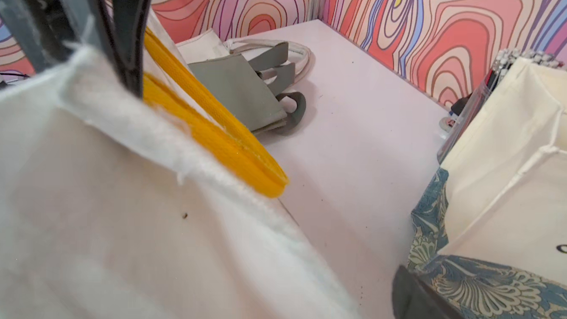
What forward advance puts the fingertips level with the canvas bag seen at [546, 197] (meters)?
The canvas bag seen at [546, 197]: 0.104 meters.

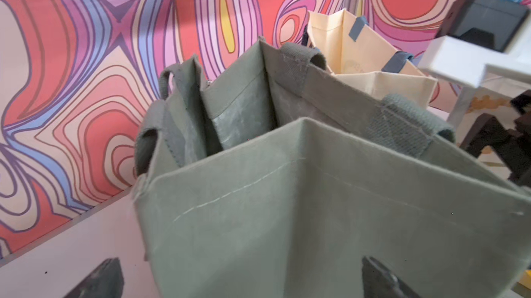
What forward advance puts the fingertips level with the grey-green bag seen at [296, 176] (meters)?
The grey-green bag seen at [296, 176]: 0.076 meters.

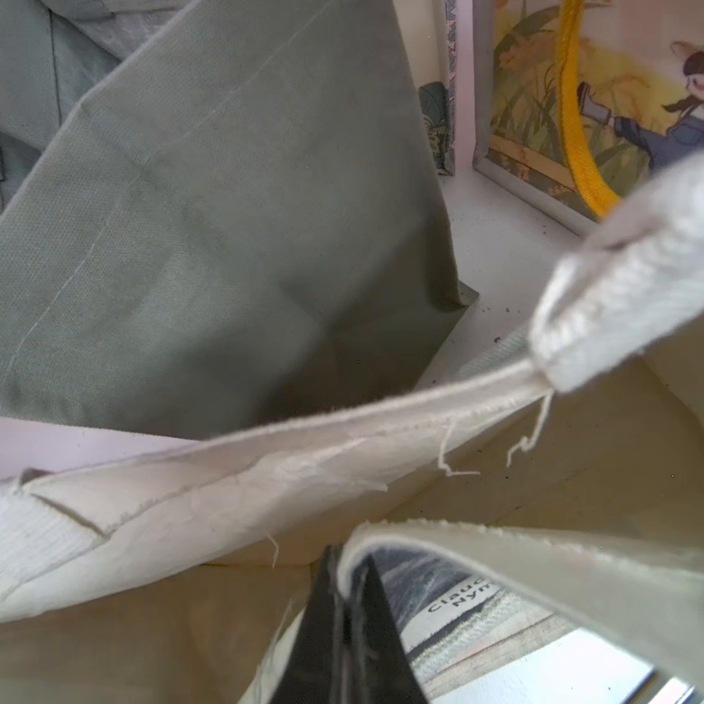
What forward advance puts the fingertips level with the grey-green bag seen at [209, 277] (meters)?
The grey-green bag seen at [209, 277]: 0.113 meters.

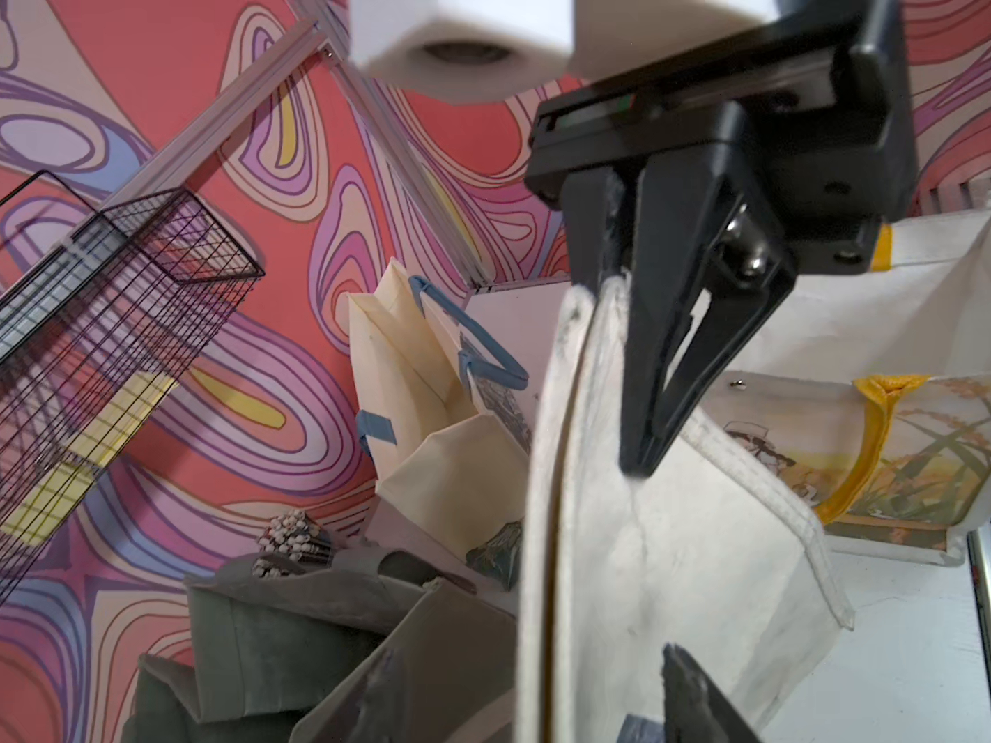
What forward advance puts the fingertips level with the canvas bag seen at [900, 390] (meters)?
The canvas bag seen at [900, 390]: 0.184 meters.

